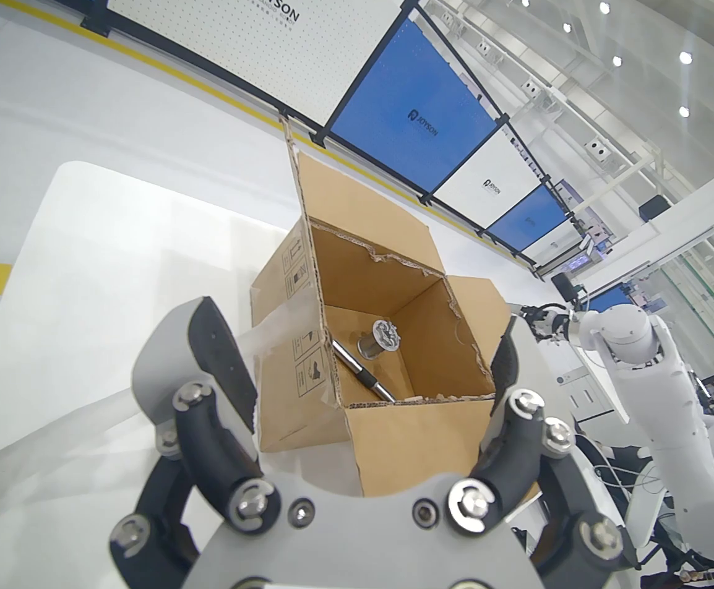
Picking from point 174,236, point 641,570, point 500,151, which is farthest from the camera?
point 500,151

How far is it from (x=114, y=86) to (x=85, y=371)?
1731 mm

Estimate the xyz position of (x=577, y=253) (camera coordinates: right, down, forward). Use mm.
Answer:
(3624, -681, 4703)

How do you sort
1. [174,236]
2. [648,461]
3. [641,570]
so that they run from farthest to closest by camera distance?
[641,570] → [648,461] → [174,236]

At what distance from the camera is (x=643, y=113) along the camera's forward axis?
451.4 centimetres

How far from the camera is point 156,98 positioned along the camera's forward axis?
4.898 feet

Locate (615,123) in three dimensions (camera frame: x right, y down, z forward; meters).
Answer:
(4.501, -3.001, 4.810)

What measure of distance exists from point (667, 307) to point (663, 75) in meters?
3.651

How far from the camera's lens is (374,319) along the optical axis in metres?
0.583

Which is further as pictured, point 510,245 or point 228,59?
point 510,245

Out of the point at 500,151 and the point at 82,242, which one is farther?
the point at 500,151

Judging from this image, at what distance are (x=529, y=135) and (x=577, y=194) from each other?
4.325 ft

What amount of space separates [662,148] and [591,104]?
1.423 m

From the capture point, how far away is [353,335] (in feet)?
1.711

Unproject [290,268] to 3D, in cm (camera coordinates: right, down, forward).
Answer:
(-7.9, -3.1, 35.6)

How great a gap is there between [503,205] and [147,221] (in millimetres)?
4023

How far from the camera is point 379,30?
1927mm

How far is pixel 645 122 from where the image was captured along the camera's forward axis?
4.518 m

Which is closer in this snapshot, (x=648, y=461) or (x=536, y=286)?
(x=648, y=461)

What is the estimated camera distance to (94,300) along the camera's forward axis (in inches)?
12.42

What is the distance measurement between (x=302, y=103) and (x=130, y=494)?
2.520 metres

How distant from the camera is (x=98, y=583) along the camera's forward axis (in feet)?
0.658

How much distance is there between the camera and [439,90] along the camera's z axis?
2.357 m
